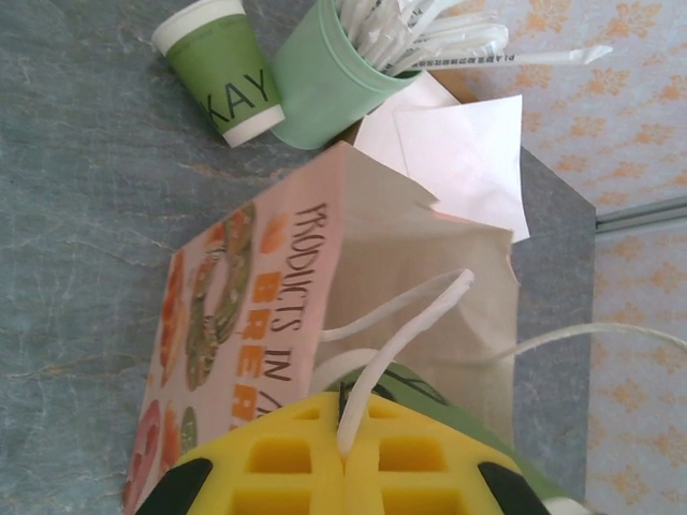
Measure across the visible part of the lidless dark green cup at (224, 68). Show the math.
Physical size: about 7.2 cm
Edge pixels: (189, 88), (260, 50)
Apparent size = sqrt((260 - 189)^2 + (88 - 50)^2) = 81 px
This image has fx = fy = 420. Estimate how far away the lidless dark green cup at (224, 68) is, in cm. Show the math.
Depth = focal length * physical size / apparent size = 420 * 7.2 / 81 = 37.3 cm
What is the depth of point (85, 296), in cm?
33.7
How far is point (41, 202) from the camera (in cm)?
33.0
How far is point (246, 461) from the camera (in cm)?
6.6
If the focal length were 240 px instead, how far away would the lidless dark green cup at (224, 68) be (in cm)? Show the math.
Depth = focal length * physical size / apparent size = 240 * 7.2 / 81 = 21.3 cm
